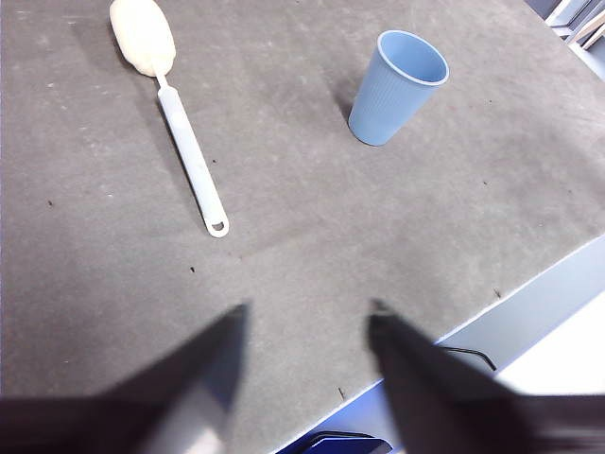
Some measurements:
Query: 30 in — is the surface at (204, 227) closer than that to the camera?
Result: yes
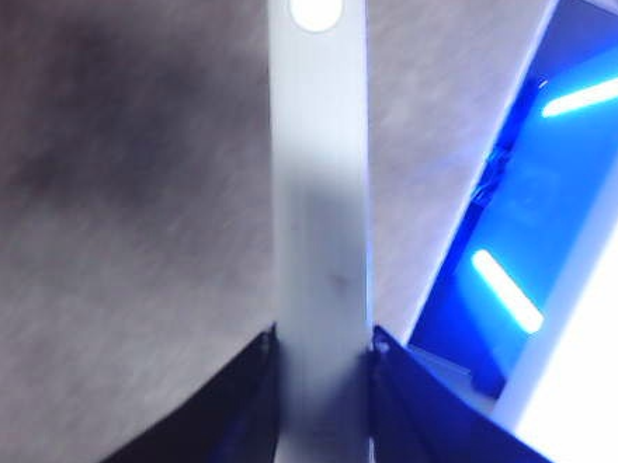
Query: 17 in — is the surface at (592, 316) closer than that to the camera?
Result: yes
